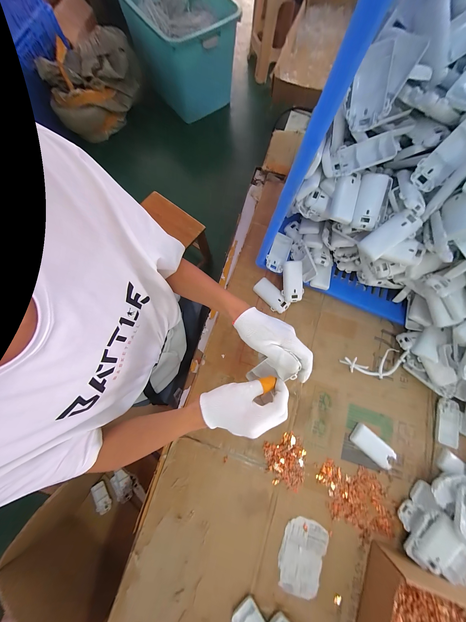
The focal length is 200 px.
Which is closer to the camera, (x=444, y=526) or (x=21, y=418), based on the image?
(x=21, y=418)

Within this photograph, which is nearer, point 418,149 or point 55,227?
point 55,227

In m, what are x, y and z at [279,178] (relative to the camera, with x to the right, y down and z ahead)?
(0.132, -0.376, 0.566)

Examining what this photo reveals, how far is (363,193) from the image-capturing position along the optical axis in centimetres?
35.7

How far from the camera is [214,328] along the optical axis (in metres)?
0.485

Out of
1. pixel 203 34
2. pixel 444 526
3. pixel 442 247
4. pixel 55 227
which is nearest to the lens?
pixel 55 227

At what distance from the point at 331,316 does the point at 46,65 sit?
1861 mm

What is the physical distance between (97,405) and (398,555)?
23.29 inches

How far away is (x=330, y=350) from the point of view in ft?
1.534

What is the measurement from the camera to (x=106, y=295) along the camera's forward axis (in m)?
0.255

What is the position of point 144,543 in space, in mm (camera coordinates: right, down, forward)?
(-165, 434, 372)

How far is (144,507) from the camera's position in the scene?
39.0 cm

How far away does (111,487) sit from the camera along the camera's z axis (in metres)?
0.695

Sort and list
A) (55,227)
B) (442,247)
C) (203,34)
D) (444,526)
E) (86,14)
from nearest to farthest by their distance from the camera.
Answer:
(55,227), (442,247), (444,526), (203,34), (86,14)

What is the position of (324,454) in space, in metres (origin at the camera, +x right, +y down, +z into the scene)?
(0.191, 0.298, 0.414)

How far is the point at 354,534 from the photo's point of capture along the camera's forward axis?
1.252 feet

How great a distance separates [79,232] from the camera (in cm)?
21.5

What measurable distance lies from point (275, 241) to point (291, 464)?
489mm

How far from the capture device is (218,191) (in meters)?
1.871

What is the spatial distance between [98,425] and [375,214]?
1.958ft

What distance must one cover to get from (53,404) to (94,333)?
3.52 inches

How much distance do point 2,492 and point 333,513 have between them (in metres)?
0.522

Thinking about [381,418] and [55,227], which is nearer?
[55,227]
